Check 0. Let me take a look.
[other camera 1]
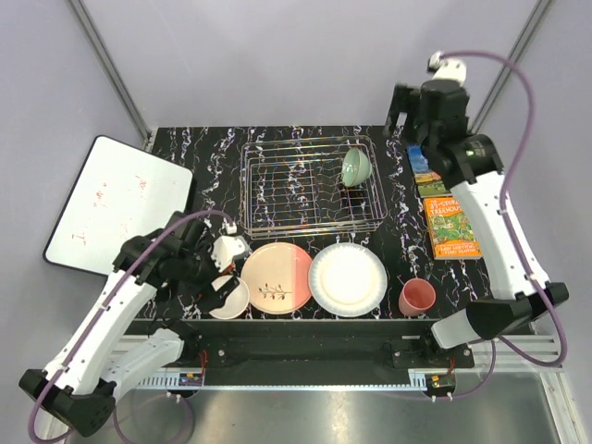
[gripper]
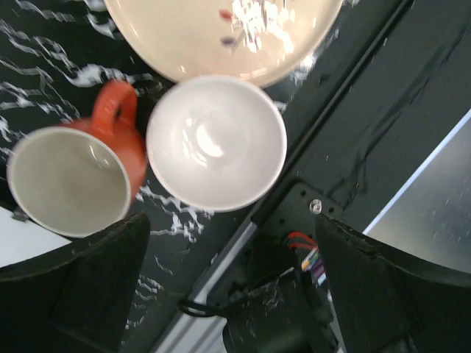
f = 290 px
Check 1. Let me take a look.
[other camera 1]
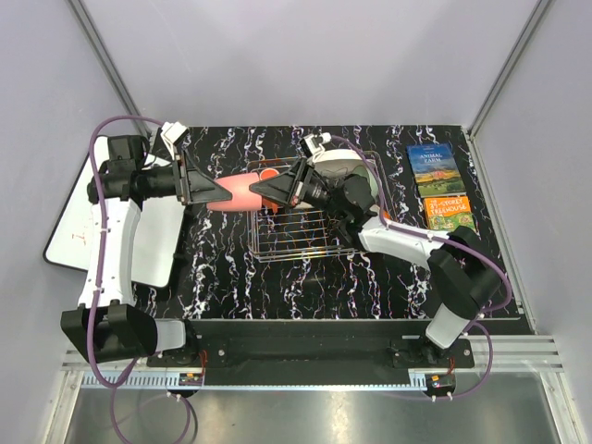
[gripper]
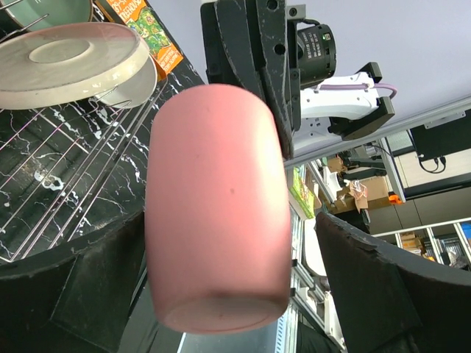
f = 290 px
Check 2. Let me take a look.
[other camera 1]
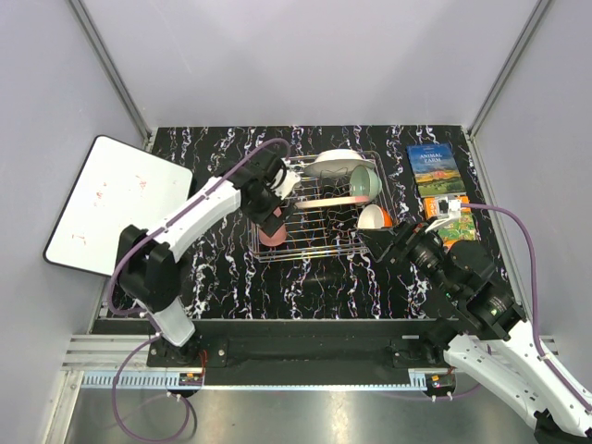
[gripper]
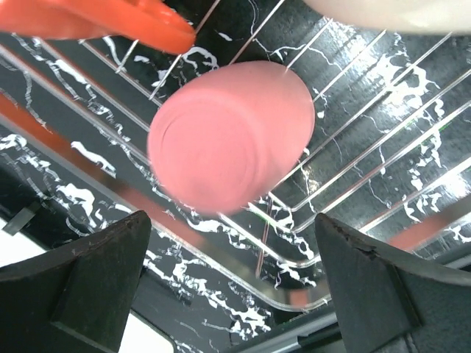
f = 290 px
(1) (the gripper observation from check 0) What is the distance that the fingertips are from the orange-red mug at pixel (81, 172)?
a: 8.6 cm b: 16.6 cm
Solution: b: 16.6 cm
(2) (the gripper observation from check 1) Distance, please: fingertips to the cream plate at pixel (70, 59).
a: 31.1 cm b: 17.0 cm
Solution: a: 31.1 cm
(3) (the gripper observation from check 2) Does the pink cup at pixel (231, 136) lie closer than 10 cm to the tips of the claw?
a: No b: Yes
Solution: b: Yes
